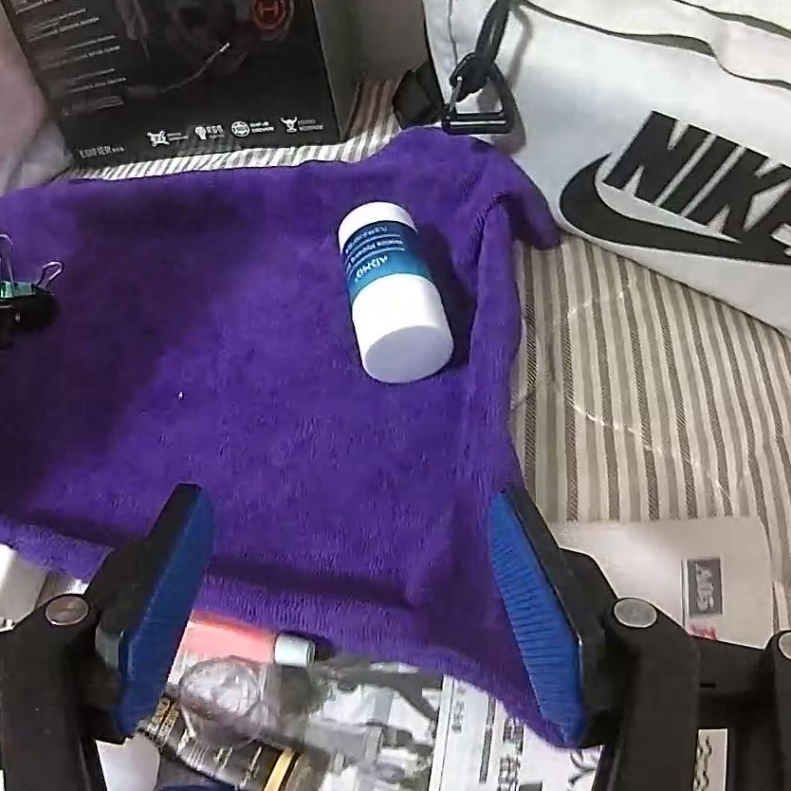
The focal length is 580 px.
- Any idea how wide the small jar seen at (x=404, y=334) is?
Options: 0.015 m | 0.033 m | 0.070 m
- 0.033 m
- How far is the Nike bag from me, looking through this camera?
Options: 0.325 m | 0.081 m | 0.162 m | 0.650 m
- 0.162 m
